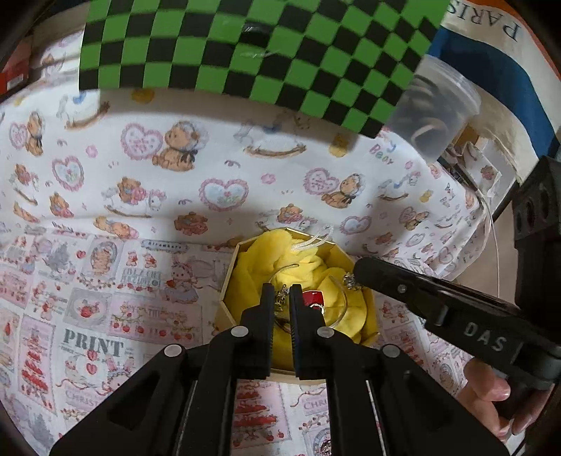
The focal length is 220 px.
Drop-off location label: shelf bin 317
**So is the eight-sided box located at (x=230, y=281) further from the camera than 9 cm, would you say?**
Yes.

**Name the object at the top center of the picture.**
It is a board with a green and black checkered pattern.

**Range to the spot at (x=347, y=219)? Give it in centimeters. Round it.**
20 cm.

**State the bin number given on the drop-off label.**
Bin 317

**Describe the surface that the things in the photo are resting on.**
They are on a white cloth printed with teddy bears and hearts.

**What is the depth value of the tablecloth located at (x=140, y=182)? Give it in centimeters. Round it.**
13 cm.

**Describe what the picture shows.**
A black two-jawed gripper is held over an open box lined with yellow fabric, which sits on a cloth printed with teddy bears and hearts, with a green and black checkered board above.

